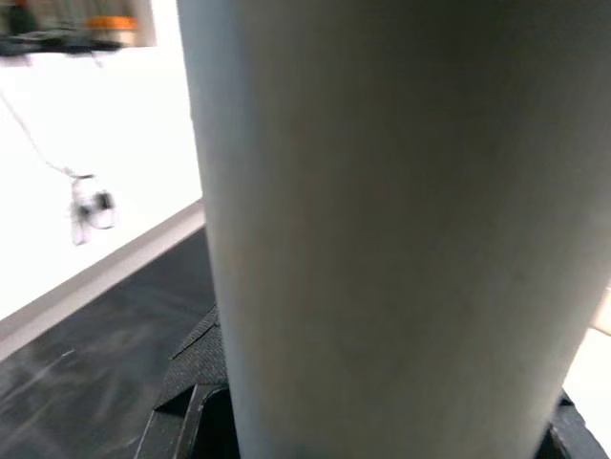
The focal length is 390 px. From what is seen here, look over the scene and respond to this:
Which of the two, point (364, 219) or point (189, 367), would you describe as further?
point (189, 367)

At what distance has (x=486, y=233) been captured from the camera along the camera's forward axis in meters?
0.043

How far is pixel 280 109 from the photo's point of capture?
41 mm

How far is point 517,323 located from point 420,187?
2.3 centimetres

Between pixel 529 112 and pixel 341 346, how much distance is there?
35mm

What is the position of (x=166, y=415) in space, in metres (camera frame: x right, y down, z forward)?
(-0.023, 0.031, 0.063)

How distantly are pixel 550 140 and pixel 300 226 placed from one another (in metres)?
0.028

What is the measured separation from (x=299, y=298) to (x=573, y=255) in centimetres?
3.4

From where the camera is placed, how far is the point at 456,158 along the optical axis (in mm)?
40

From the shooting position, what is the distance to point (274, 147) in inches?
1.70

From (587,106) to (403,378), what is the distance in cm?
3.8

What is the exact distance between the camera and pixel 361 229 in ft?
0.144

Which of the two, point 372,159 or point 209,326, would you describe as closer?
point 372,159

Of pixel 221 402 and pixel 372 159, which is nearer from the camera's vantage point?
pixel 372 159

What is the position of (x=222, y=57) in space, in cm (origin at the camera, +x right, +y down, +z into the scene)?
(-0.9, -1.8, 4.2)

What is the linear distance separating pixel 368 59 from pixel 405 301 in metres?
0.028

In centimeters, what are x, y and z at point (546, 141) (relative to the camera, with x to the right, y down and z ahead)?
(2.5, -0.9, 3.9)

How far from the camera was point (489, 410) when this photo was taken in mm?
55

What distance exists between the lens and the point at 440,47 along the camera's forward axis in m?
0.036

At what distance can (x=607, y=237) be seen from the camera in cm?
4.7

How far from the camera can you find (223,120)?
4.5 cm
